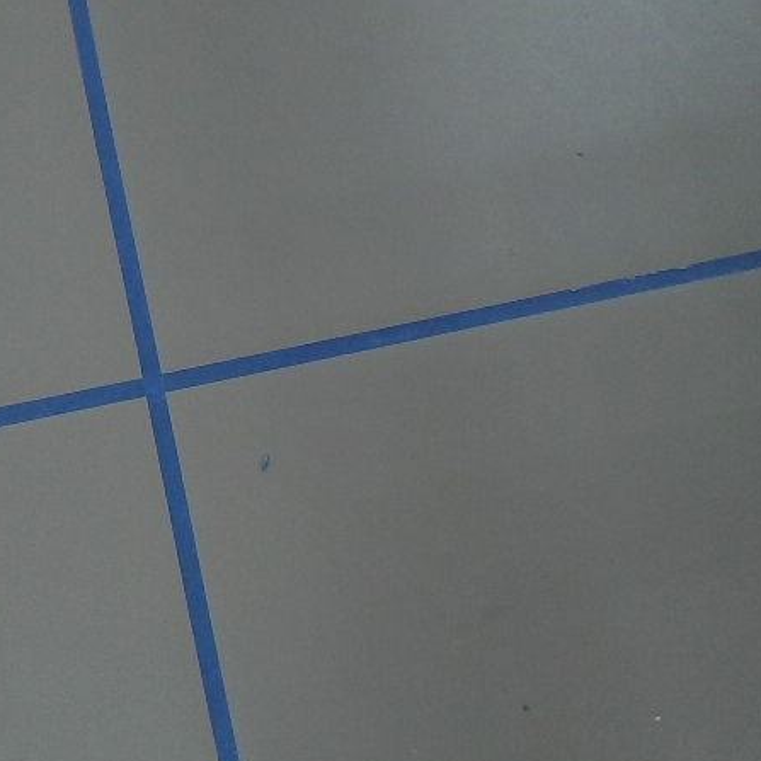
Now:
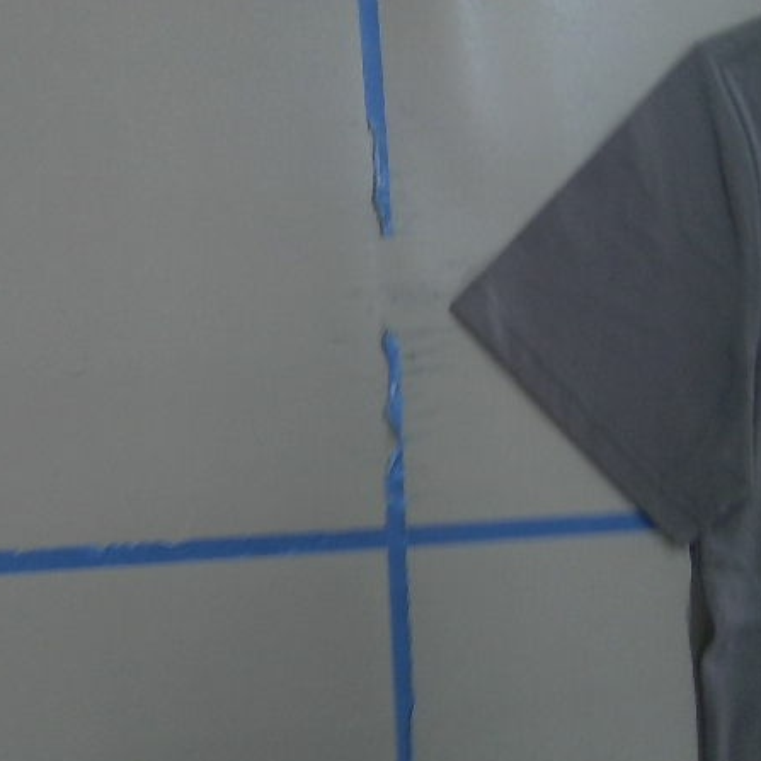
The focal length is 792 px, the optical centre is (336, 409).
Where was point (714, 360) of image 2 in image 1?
out of view
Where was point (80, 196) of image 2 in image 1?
[549, 24]
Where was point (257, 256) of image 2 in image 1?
[689, 43]
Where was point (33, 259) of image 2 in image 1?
[528, 76]
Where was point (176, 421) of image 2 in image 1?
[661, 177]
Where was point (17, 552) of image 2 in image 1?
[573, 291]
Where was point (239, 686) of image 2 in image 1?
[759, 368]
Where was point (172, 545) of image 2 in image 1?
[682, 270]
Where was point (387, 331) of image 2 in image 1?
out of view
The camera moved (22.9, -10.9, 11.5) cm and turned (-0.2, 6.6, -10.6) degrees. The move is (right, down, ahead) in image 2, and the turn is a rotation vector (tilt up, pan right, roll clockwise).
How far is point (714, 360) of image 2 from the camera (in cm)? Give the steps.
In image 1: out of view, so can't triangulate
Depth by eye ≈ 42.0 cm
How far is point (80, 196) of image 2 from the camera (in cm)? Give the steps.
In image 1: (549, 24)
Lens distortion: small
Corrected for the turn = (549, 24) rotated by (0.2, -6.6, 10.6) degrees = (519, 68)
Shift in x = 519 - 80 = 439 px
Pixels from centre = 519 - 336 = 183 px
Depth = (focal length × move right - pixels from centre × move ahead) / shift = (792 × 22.9 - 183 × 11.5) / 439 = (18136.8 - 2104.5) / 439 = 16032.3 / 439 = 36.5 cm
